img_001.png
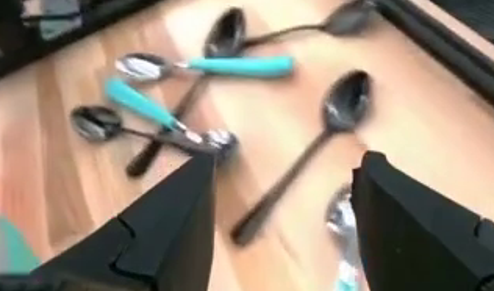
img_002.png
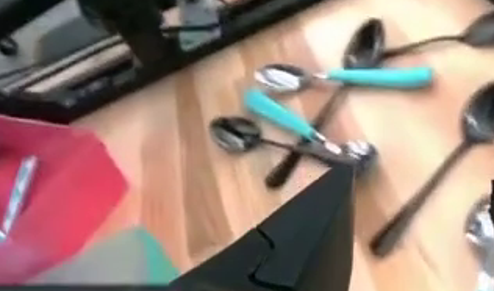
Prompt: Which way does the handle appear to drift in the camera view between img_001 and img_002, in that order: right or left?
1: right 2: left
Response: 1

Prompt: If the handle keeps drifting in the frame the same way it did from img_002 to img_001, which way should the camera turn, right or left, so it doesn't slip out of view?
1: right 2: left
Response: 2

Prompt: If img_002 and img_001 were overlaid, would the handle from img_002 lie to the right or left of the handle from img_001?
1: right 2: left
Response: 1

